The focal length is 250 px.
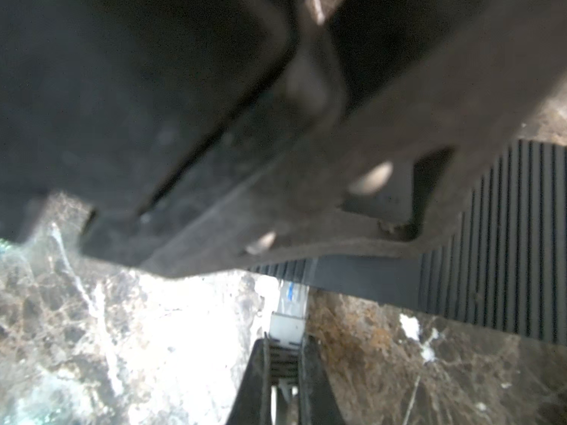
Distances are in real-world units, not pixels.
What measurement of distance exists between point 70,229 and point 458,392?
0.192 metres

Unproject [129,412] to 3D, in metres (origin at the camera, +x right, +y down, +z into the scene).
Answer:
(-0.069, 0.084, 0.117)

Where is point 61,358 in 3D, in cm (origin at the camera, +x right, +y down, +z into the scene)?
(-10.4, 6.4, 12.1)

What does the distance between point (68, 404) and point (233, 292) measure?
0.293ft

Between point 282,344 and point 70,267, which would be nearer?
point 282,344

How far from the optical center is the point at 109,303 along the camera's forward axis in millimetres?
122

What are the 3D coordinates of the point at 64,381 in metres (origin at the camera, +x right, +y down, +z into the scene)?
(-0.101, 0.073, 0.120)

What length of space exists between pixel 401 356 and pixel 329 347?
3.1 centimetres

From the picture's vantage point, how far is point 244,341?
11.7cm

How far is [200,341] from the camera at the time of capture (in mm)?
118

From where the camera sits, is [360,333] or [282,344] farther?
[360,333]

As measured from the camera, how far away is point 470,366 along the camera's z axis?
110 millimetres

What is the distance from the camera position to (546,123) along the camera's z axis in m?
0.119

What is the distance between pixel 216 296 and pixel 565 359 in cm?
15.3

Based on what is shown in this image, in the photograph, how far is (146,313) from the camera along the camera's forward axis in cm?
12.1

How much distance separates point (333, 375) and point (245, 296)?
0.050 meters

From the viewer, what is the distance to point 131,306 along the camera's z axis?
0.398 feet

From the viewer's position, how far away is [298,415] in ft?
0.304

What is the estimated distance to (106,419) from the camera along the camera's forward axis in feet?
0.384

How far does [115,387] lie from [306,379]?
0.099 meters
